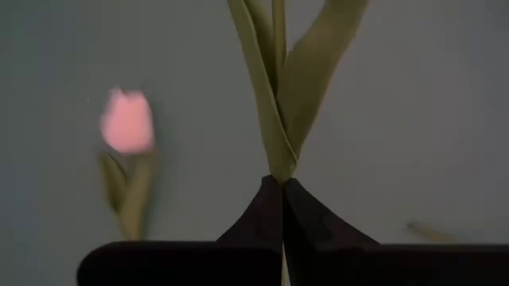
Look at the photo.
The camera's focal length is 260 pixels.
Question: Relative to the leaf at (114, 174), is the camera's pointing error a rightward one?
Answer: yes

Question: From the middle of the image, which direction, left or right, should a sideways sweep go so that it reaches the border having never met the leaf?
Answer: right

